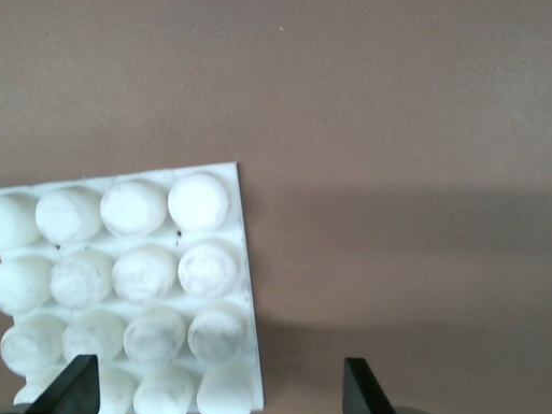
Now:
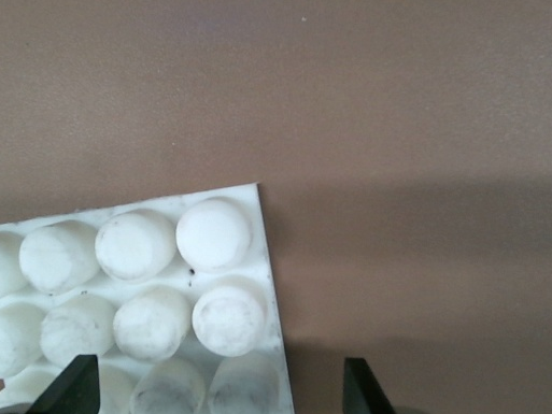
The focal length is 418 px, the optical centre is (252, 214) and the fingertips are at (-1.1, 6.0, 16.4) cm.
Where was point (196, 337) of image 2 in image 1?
[180, 285]
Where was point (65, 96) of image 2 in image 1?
[77, 80]
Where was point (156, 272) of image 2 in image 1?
[150, 231]
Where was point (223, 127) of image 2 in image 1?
[210, 114]
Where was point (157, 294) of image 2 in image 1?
[150, 249]
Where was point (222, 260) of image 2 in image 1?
[204, 222]
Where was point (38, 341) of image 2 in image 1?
[48, 284]
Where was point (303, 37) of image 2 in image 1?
[282, 43]
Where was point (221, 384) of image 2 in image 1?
[199, 324]
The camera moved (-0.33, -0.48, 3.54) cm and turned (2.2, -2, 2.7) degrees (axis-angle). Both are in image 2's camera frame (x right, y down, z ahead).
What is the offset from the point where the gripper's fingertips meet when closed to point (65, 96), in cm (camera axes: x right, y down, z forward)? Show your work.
Same point in image 1: (77, 80)
Lens distortion: small
Corrected for the turn = (77, 80) rotated by (-2.2, 2, -2.7) degrees = (90, 107)
Shift in x = 90 − 65 = 25 px
Pixels from centre = 90 − 252 = -162 px
Depth = (focal length × move right − pixels from centre × move ahead) / shift = (418 × (-0.33) − (-162) × 3.54) / 25 = (-137.94 − (-573.48)) / 25 = 435.54 / 25 = 17.4 cm
Right of the camera = (x − centre x) × depth / focal length = (65 − 252) × 17.4 / 418 = -7.8 cm
Down from the camera = (y − centre y) × depth / focal length = (96 − 214) × 17.4 / 418 = -4.9 cm
From the fingertips = (right, down, depth) − fingertips = (-7.8, -4.9, 17.4) − (-1.1, 6.0, 16.4) = (-6.7, -10.9, 1.0) cm
Between the fingers? no
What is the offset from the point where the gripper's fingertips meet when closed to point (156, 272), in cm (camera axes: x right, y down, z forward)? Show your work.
Same point in image 1: (150, 231)
Lens distortion: small
Corrected for the turn = (150, 231) rotated by (-2.2, 2, -2.7) degrees = (166, 251)
Shift in y = 251 − 272 = -21 px
Pixels from centre = 251 − 214 = 37 px
Depth = (focal length × move down − pixels from centre × move ahead) / shift = (418 × (-0.48) − 37 × 3.54) / (-21) = (-200.64 − 130.98) / (-21) = -331.62 / (-21) = 15.8 cm
Right of the camera = (x − centre x) × depth / focal length = (156 − 252) × 15.8 / 418 = -3.6 cm
Down from the camera = (y − centre y) × depth / focal length = (272 − 214) × 15.8 / 418 = 2.2 cm
From the fingertips = (right, down, depth) − fingertips = (-3.6, 2.2, 15.8) − (-1.1, 6.0, 16.4) = (-2.5, -3.8, -0.6) cm
Between the fingers? no
